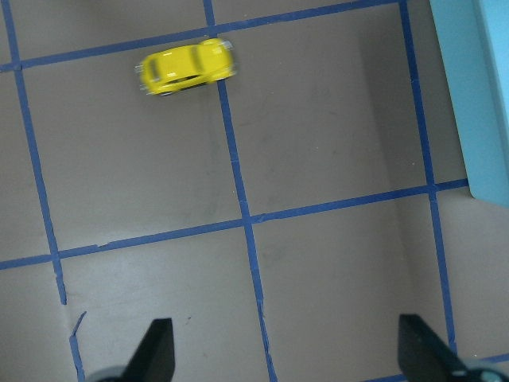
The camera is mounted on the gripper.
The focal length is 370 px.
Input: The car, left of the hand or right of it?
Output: Left.
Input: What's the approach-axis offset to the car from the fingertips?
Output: Approximately 286 mm.
